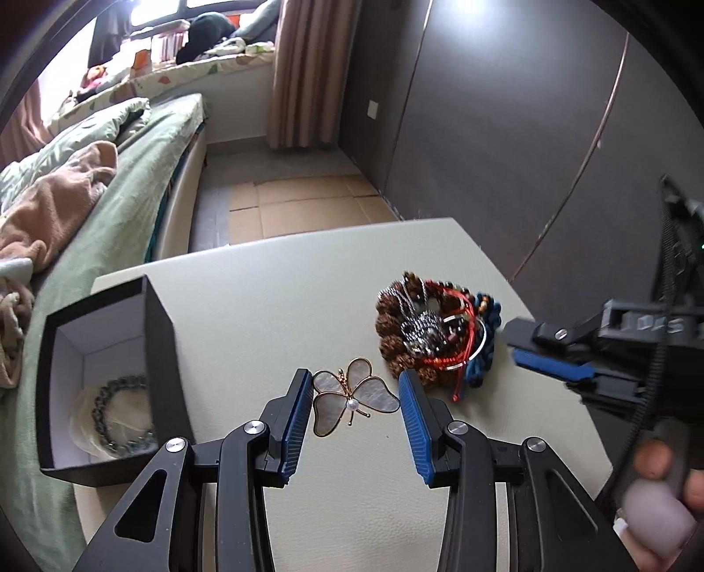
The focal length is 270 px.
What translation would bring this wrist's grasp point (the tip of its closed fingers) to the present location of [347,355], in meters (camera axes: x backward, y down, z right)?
(-0.062, 0.001, -0.004)

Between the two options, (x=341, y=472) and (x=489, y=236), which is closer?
(x=341, y=472)

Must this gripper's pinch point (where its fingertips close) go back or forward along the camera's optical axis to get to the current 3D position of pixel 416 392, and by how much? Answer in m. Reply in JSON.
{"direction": "back", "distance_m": 0.028}

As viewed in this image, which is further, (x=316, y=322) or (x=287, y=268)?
(x=287, y=268)

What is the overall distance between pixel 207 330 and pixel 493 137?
75.7 centimetres

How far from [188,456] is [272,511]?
9.5 cm

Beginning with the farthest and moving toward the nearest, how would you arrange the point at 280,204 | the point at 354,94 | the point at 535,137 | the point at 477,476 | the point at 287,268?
the point at 354,94 → the point at 280,204 → the point at 535,137 → the point at 287,268 → the point at 477,476

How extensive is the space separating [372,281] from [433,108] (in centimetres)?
83.2

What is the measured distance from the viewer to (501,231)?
2.038 ft

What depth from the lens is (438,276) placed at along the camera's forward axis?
25.5cm

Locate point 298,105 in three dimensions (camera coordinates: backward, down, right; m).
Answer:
(-1.152, -1.085, -0.298)

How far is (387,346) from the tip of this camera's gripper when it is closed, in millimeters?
60

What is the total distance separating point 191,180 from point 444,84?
93.3 centimetres

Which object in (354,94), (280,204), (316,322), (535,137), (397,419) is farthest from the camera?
(354,94)

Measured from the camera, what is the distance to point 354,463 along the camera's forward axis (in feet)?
0.48

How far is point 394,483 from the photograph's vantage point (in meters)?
0.14

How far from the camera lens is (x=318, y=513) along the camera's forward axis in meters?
0.12

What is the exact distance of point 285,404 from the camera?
0.09 metres

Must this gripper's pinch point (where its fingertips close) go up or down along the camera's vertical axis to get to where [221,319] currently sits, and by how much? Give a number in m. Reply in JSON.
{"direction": "up", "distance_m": 0.024}

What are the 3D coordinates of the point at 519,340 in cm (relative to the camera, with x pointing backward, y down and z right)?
(-13.2, 2.0, 9.4)

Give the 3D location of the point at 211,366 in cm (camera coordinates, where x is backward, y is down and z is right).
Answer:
(-16.9, 4.3, -10.0)

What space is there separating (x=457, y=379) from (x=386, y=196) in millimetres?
1110

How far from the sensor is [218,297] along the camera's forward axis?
0.20 meters

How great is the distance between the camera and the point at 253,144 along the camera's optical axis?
1352 mm

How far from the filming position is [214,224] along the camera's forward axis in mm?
925

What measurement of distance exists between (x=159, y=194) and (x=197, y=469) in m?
0.62

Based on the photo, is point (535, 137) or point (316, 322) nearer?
point (316, 322)
